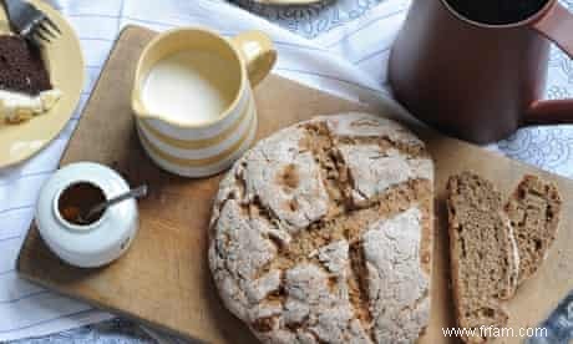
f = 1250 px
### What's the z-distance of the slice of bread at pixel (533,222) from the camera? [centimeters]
approx. 102.6cm

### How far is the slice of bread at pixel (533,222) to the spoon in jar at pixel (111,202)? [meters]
approx. 0.344m

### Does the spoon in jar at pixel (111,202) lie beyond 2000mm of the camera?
no

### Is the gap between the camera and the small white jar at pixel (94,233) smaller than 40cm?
no

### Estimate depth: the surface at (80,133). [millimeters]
approx. 1046mm

